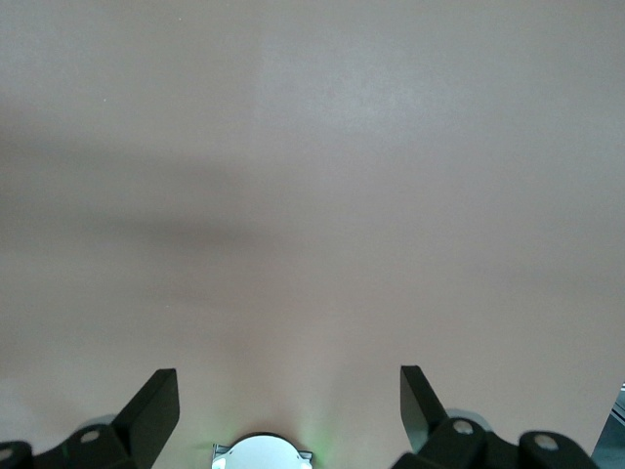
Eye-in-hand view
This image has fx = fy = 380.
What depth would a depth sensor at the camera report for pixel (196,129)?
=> About 54.0 centimetres
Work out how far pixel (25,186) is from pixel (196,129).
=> About 26.5 centimetres
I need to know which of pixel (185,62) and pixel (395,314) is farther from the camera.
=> Pixel (395,314)
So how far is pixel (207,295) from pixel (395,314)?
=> About 31.8 centimetres
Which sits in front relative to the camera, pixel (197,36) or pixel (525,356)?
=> Pixel (197,36)
